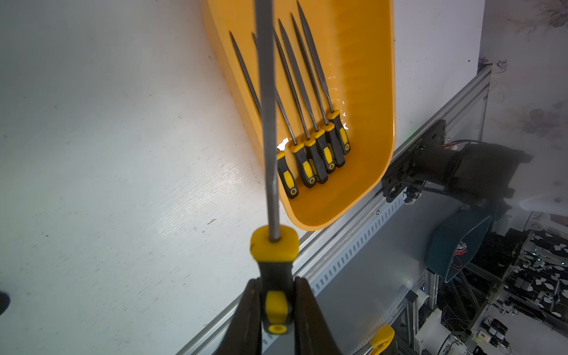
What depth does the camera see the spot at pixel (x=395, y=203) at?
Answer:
41.9 centimetres
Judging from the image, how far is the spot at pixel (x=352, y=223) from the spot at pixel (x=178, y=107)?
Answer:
32.1 centimetres
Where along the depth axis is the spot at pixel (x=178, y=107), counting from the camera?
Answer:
17.4 centimetres
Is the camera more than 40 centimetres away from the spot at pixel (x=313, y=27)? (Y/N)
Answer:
N
